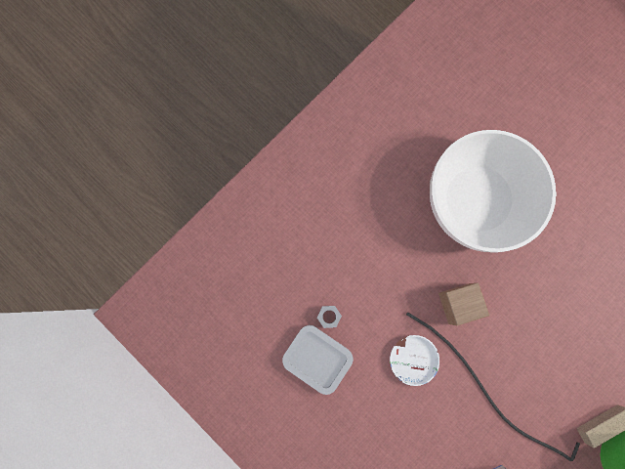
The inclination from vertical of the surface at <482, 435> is 90°.
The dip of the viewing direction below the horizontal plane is 83°.
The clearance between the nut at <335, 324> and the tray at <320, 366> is 0.006 meters.
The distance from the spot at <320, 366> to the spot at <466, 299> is 0.235 meters.
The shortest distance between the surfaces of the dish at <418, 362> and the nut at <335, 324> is 0.090 meters.
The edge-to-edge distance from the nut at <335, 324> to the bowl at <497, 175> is 0.195 meters.
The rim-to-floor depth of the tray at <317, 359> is 0.008 meters.
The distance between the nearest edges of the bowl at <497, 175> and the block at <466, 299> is 0.045 meters.
